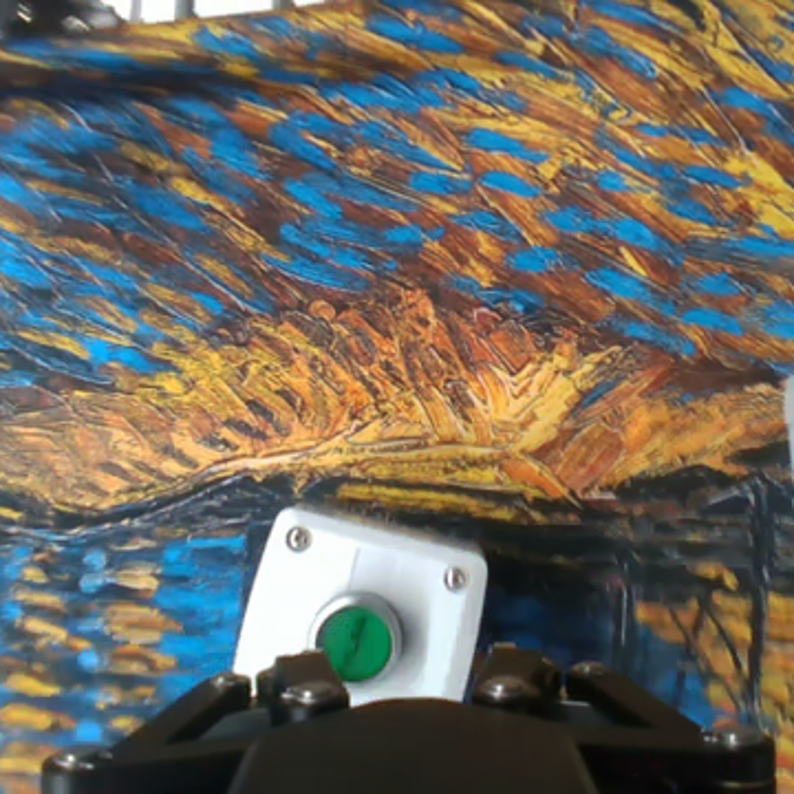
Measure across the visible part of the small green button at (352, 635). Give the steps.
Real size ≈ 2.3 cm
Opposite edges: (335, 612), (380, 672)
Apparent size = √((380 - 335)² + (672 - 612)²) = 75 px
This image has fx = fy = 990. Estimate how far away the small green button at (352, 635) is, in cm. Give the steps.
Depth = focal length × real size / apparent size = 990 × 2.3 / 75 = 30.4 cm
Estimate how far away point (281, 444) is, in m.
0.395
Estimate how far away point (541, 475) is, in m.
0.391
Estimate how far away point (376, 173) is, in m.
0.401
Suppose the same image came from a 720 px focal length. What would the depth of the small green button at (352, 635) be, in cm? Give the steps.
Depth = focal length × real size / apparent size = 720 × 2.3 / 75 = 22.1 cm
